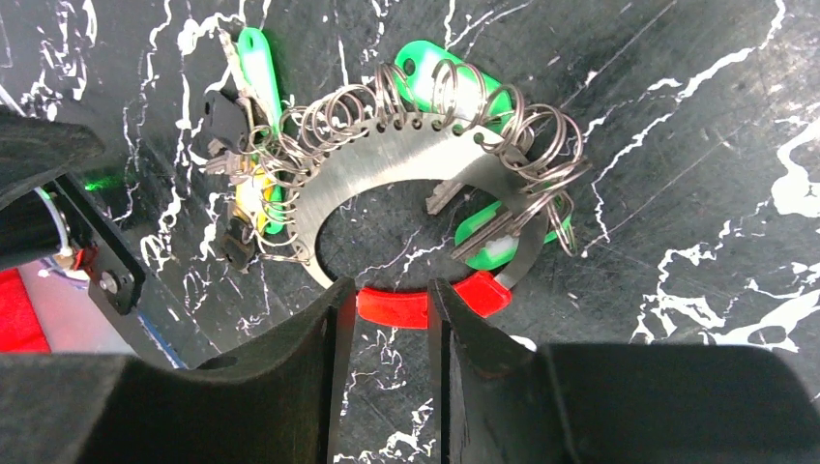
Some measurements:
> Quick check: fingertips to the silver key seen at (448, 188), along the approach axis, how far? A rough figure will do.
4 cm or so.
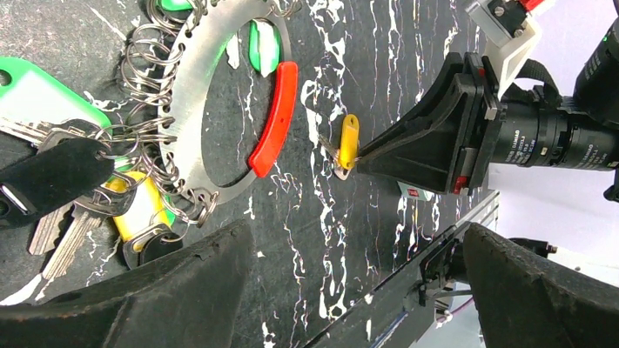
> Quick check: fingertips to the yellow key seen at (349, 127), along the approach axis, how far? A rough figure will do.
17 cm or so.
